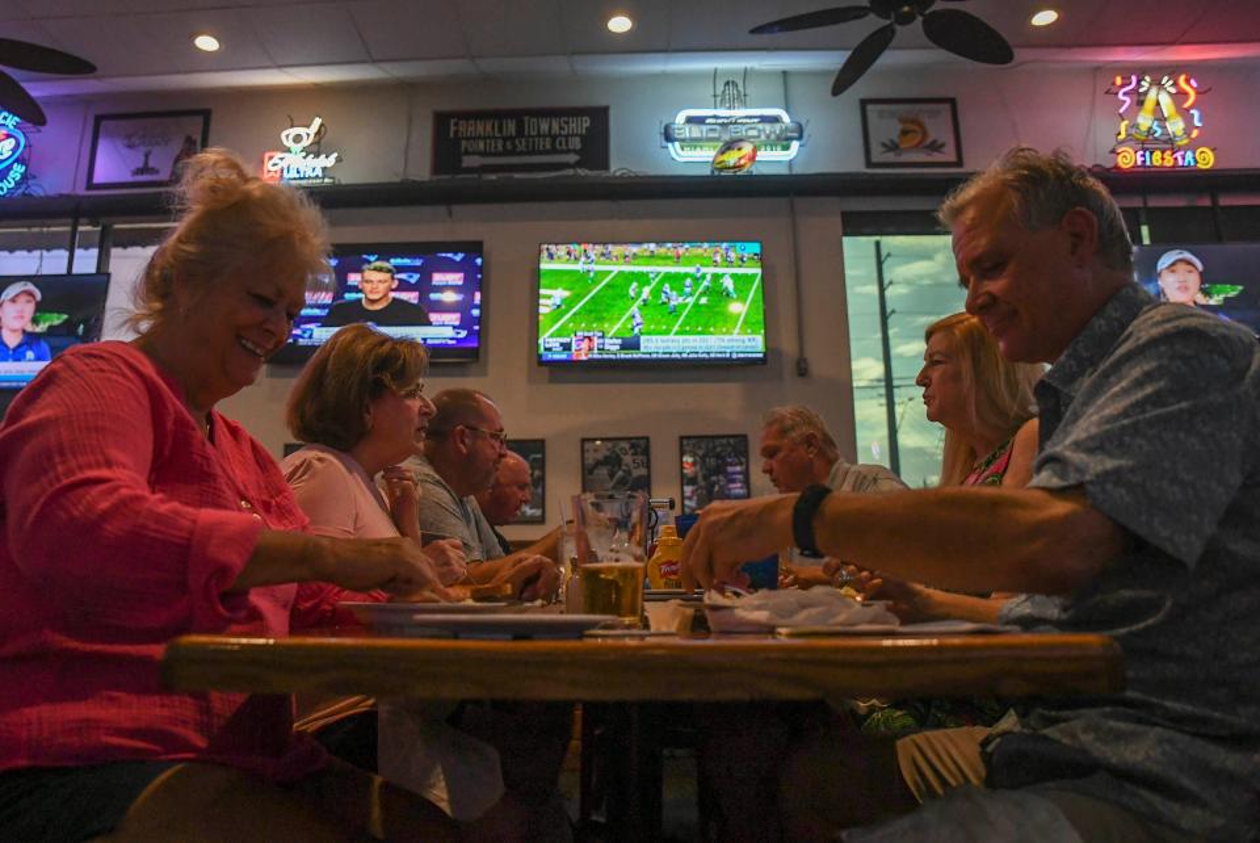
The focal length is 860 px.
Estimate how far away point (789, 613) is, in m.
0.95
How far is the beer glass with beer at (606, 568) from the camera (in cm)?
121.6
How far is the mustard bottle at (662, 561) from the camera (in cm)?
223.9
